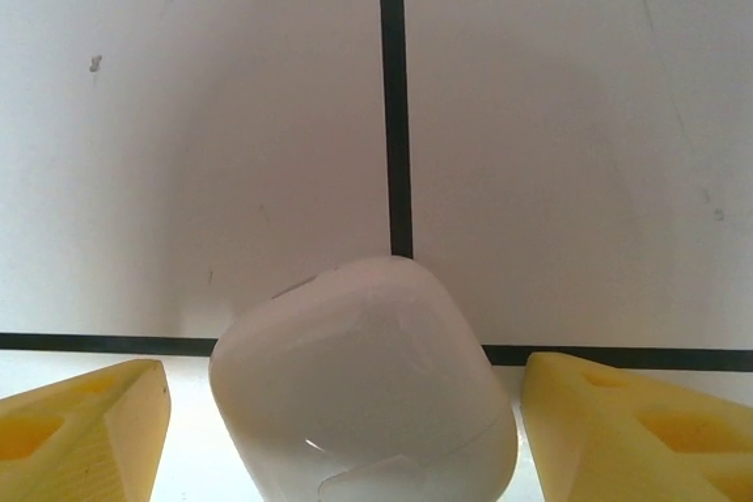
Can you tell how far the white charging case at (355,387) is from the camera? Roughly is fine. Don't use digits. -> eight centimetres
